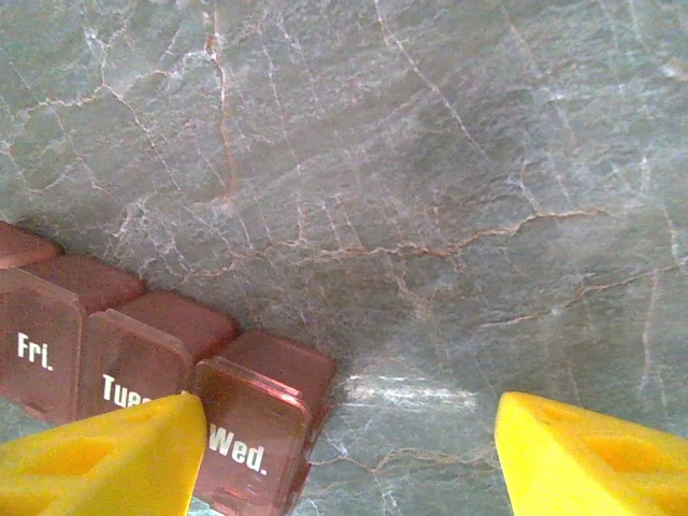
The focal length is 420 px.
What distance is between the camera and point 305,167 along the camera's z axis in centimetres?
9.6

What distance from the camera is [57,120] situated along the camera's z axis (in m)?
0.112

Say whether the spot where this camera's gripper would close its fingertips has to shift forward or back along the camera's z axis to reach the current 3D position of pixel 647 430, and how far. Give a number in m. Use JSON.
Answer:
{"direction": "back", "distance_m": 0.021}

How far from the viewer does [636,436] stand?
0.229 ft

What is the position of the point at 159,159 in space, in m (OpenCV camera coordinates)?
(-0.048, -0.024, 0.106)

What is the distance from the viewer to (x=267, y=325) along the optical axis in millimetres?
109

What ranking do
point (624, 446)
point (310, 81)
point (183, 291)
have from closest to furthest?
point (624, 446) → point (310, 81) → point (183, 291)

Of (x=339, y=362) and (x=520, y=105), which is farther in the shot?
(x=339, y=362)

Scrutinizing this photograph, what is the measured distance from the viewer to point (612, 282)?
8.4cm

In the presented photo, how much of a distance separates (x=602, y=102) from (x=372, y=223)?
0.164 feet

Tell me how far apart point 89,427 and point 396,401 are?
66mm

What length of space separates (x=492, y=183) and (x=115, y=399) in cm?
9.9

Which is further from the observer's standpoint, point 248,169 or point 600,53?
point 248,169

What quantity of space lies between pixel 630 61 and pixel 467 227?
0.135ft

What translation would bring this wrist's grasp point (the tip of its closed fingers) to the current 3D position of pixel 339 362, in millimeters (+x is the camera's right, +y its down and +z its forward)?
(-3, -8, 13)

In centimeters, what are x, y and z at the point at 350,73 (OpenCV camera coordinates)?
(0.1, -3.8, 8.8)

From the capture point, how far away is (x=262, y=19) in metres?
0.090

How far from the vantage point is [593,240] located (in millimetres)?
83

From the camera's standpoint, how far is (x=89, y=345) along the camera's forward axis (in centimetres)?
9.7

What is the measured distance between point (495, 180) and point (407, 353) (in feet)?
0.145

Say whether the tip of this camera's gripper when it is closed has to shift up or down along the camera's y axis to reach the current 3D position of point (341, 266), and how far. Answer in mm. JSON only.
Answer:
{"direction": "up", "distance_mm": 32}

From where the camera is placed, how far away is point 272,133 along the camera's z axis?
96 mm

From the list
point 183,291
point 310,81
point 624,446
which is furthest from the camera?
point 183,291

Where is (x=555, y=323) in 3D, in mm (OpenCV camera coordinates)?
(44, 15, 89)

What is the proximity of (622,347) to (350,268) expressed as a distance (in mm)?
60

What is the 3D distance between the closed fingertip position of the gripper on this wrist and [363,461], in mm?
28

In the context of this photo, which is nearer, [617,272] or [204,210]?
[617,272]
